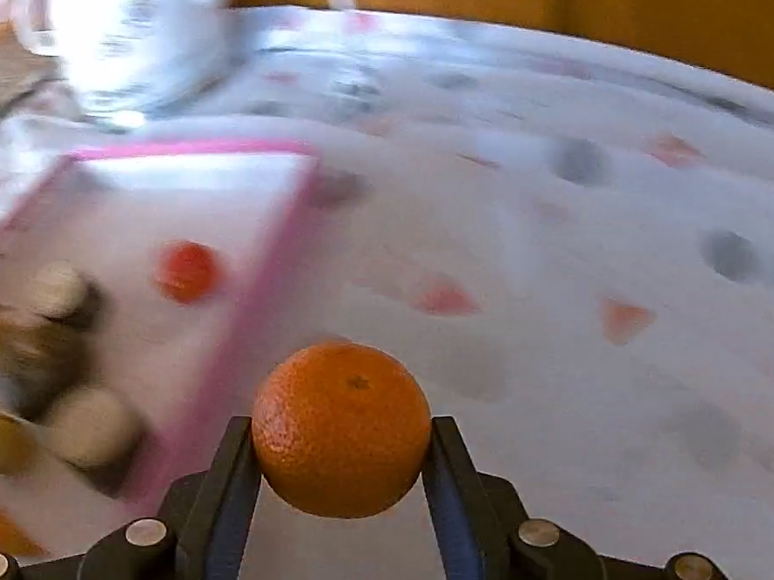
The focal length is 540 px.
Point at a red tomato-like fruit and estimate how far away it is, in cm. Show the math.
Pixel: (189, 271)
Edge pixels: (182, 302), (196, 243)
Size in the image = sqrt((196 - 182)**2 + (302 - 243)**2) = 61 px
Physical size ~ 2.7 cm
Distance from the camera = focal length * physical size / size in the image = 540 * 2.7 / 61 = 23.9 cm
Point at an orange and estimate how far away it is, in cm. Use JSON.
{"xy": [339, 420], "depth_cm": 10.0}
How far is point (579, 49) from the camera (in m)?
0.35
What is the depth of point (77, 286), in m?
0.23
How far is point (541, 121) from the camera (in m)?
0.32
